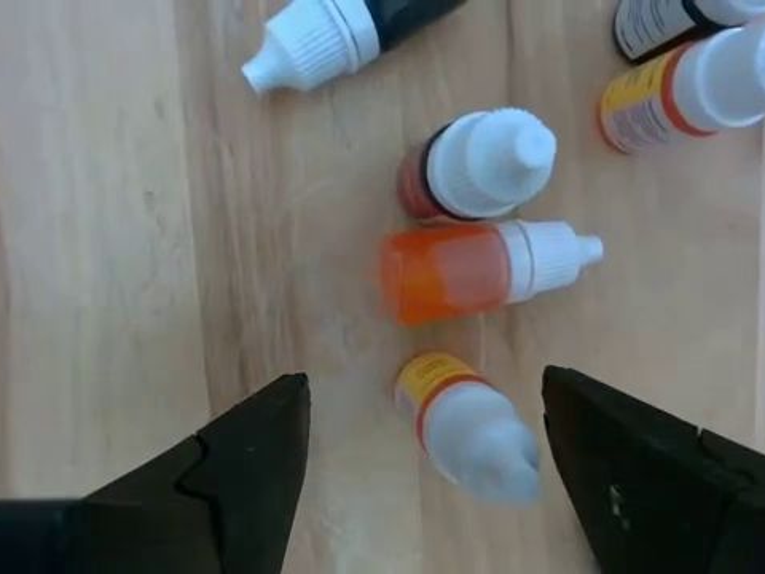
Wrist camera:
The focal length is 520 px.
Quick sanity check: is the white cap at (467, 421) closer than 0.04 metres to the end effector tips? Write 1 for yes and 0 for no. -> 1
